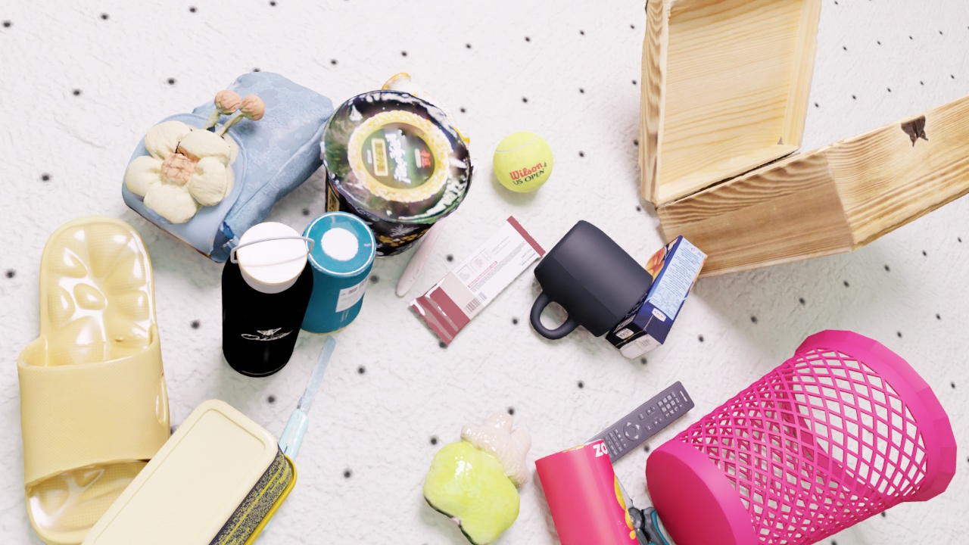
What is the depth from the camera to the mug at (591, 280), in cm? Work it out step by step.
Edge pixels: (621, 247), (541, 335)
Physical size parallel to the image plane ≈ 12.2 cm
Size in the image = √((621 - 541)² + (335 - 247)²) = 119 px
Focal length ≈ 690 px
Depth = focal length · physical size / size in the image = 690 · 12.2 / 119 = 70.7 cm
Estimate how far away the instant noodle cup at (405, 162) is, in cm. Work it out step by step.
Edge pixels: (391, 89), (391, 255)
Physical size parallel to the image plane ≈ 15.8 cm
Size in the image = 255 - 89 = 166 px
Depth = focal length · physical size / size in the image = 690 · 15.8 / 166 = 65.7 cm
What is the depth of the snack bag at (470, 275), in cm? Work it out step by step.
Edge pixels: (427, 326), (527, 232)
Physical size parallel to the image plane ≈ 14.0 cm
Size in the image = √((527 - 427)² + (326 - 232)²) = 137 px
Depth = focal length · physical size / size in the image = 690 · 14.0 / 137 = 70.5 cm
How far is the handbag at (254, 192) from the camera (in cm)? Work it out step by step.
Edge pixels: (157, 226), (299, 84)
Physical size parallel to the image plane ≈ 17.8 cm
Size in the image = √((299 - 157)² + (226 - 84)²) = 201 px
Depth = focal length · physical size / size in the image = 690 · 17.8 / 201 = 61.1 cm
